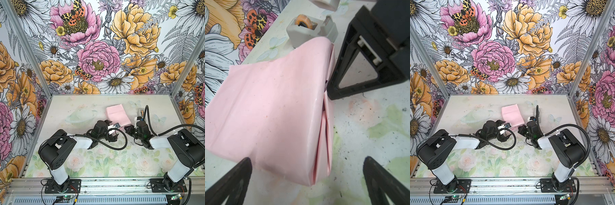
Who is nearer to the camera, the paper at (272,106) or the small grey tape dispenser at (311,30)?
paper

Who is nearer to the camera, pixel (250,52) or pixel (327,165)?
pixel (327,165)

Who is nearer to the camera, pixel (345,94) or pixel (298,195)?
pixel (345,94)

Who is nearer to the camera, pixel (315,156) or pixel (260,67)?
pixel (315,156)

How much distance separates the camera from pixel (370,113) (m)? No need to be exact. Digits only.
0.16

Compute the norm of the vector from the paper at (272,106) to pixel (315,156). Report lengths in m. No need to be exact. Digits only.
0.07

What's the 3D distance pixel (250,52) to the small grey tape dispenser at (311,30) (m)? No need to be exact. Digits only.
0.28

